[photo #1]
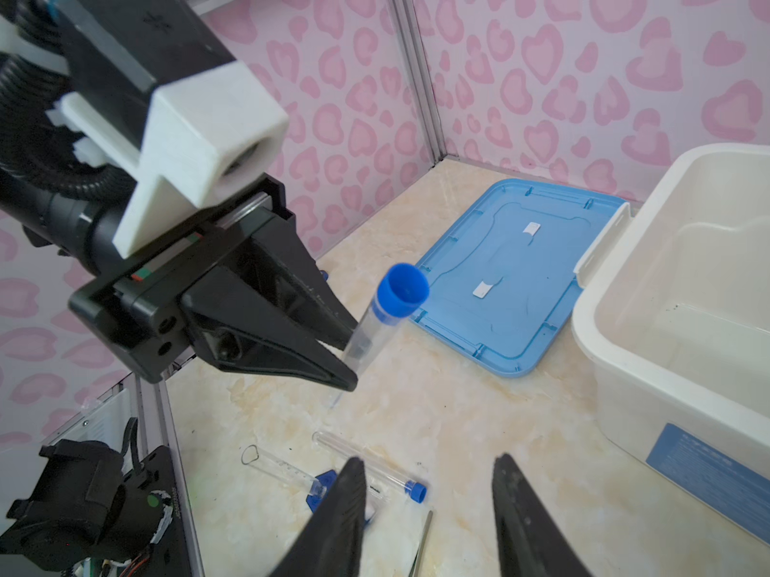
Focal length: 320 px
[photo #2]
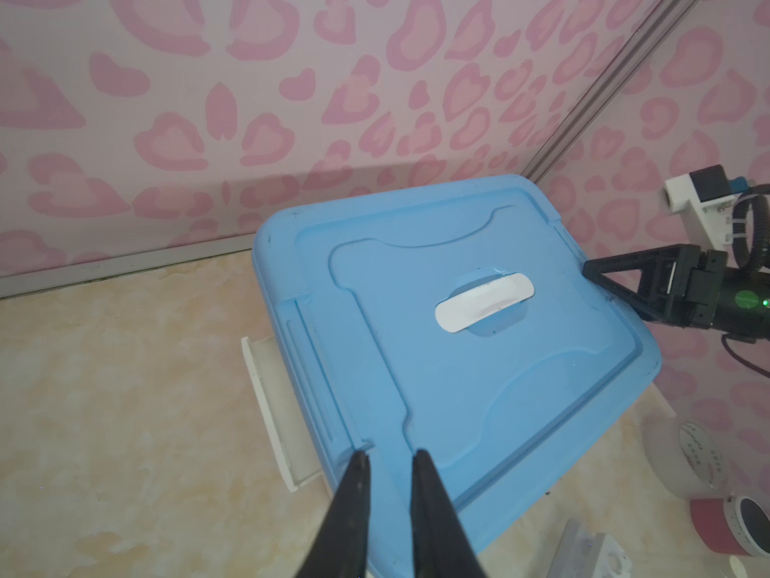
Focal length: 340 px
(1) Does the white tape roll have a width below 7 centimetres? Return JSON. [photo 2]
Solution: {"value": false}
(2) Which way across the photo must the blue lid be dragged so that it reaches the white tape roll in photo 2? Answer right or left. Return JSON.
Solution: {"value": "right"}
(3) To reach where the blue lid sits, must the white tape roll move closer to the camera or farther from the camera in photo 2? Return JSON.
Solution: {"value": "closer"}
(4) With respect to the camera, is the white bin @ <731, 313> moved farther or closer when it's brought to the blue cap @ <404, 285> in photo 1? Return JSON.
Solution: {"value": "closer"}
